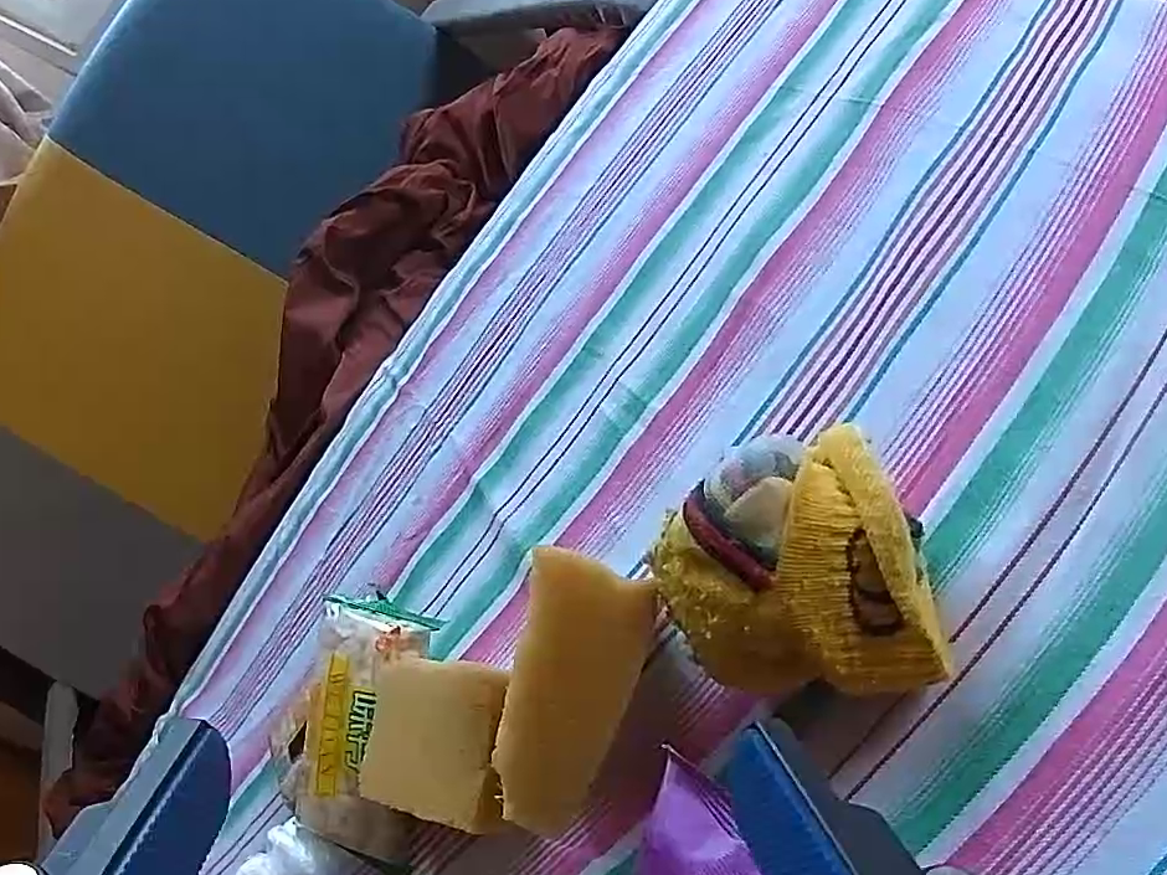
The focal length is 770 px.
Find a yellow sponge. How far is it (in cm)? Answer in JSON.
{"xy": [580, 654], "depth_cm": 18.4}
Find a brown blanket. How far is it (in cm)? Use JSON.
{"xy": [373, 262], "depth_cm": 60.0}
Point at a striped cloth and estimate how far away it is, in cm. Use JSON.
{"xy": [1007, 144], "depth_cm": 18.2}
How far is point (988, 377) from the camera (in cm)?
17.2
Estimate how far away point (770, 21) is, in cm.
30.0
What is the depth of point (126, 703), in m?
0.663
